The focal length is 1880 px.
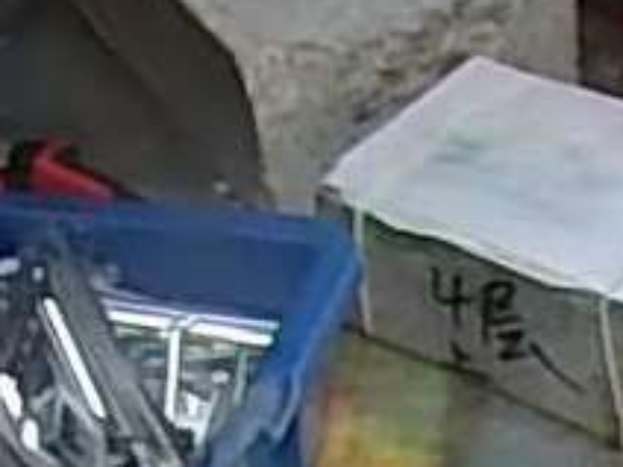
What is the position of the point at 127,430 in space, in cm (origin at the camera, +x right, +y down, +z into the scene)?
(-5.3, 5.7, 54.5)

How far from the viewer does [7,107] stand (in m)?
0.821

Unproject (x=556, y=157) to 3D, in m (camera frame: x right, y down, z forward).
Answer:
(0.081, -0.025, 0.620)

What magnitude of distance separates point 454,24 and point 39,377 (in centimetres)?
22.3

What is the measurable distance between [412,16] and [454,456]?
0.168 metres

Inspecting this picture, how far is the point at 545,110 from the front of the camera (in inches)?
25.18

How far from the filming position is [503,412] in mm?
619

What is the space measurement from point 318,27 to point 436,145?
7.0 centimetres

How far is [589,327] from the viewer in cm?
58.1

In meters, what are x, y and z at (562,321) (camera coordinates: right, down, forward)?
(0.079, 0.028, 0.586)

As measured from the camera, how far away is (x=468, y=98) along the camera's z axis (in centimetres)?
65.1

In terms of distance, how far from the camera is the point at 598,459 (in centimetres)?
59.8

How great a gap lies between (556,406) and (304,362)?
0.349 ft

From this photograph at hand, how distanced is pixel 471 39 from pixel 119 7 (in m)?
0.159

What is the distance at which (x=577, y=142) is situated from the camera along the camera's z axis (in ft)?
2.050

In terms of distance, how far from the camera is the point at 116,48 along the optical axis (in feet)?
2.604

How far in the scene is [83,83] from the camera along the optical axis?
816mm

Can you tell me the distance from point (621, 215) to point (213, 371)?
138 millimetres
